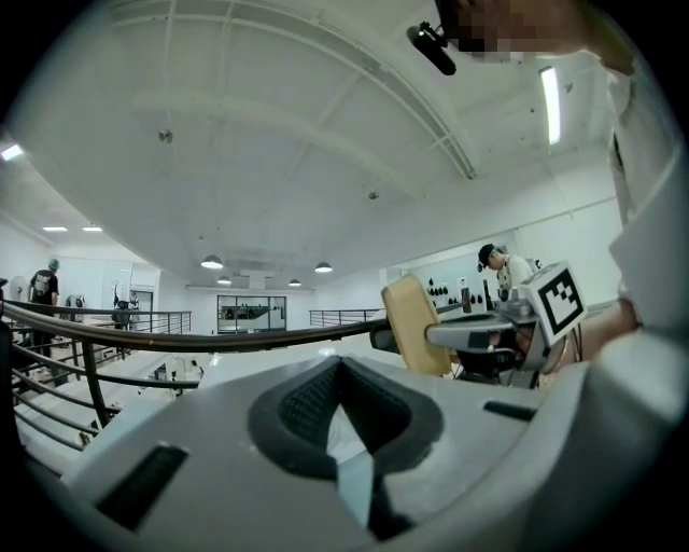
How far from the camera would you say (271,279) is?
5.887 metres

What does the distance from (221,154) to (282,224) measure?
91.19 inches

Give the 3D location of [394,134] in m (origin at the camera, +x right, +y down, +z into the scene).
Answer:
(0.781, -2.176, 1.973)

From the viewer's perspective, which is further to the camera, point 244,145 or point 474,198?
point 474,198

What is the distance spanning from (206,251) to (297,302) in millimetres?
3613

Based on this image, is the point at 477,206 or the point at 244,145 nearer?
the point at 244,145

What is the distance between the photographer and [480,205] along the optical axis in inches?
97.21

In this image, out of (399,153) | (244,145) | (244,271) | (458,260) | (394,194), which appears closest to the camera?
(244,145)

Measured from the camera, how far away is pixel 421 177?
2906mm

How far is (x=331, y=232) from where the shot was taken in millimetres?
4754

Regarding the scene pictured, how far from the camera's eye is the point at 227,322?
5.267m

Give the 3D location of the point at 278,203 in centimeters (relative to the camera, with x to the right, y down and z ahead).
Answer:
(-148.0, -163.4, 334.9)

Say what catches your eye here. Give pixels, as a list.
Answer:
- container [413,322]

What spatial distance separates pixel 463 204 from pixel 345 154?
2538 mm

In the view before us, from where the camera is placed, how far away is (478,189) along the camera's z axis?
8.008ft

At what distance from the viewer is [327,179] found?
9.569 ft

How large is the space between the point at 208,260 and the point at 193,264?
9.664 ft

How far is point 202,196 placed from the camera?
254.1 centimetres
